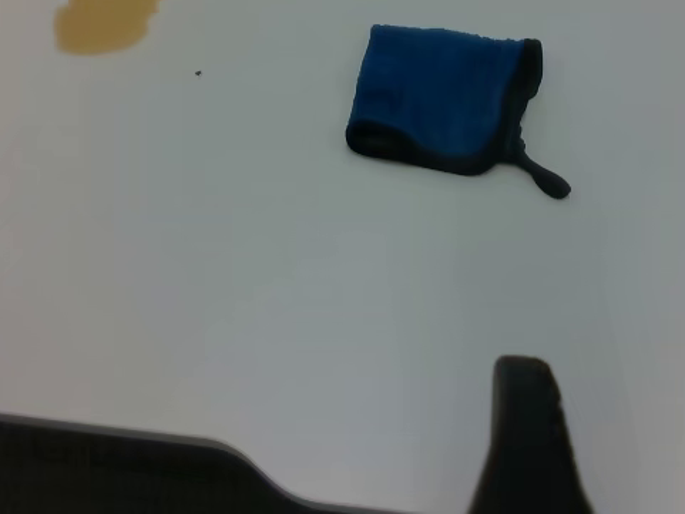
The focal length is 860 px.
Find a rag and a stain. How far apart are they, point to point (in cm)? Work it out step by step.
Rag: pixel (445, 101), depth: about 55.7 cm
Stain: pixel (110, 12), depth: about 61.4 cm
Offset across the image: about 24.1 cm
Depth offset = 61.4 - 55.7 = 5.7 cm
Distance = sqrt(offset across the image^2 + depth offset^2) = sqrt(24.1^2 + 5.7^2) = 24.8 cm
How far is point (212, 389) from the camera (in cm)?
47.2
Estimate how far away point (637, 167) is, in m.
0.547
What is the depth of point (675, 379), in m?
0.475
